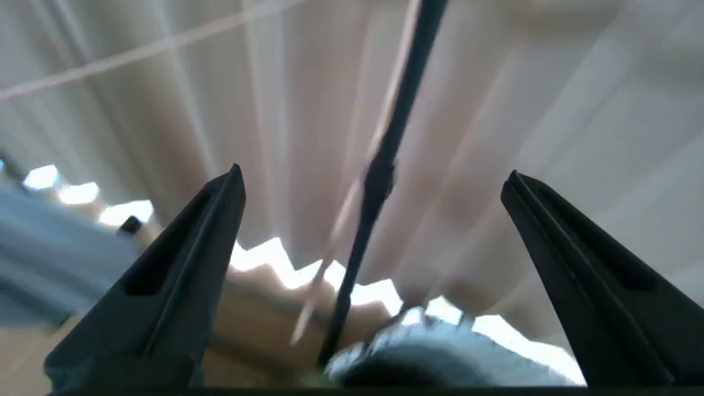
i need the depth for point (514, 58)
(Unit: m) It's roughly 0.496 m from the lens.
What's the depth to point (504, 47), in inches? That's 19.1 in.
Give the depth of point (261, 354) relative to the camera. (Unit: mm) Roughly 957 mm.
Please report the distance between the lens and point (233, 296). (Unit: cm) It's 102.2 cm away.
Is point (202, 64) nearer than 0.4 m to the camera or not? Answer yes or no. No
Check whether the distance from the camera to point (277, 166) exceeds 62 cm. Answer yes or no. Yes
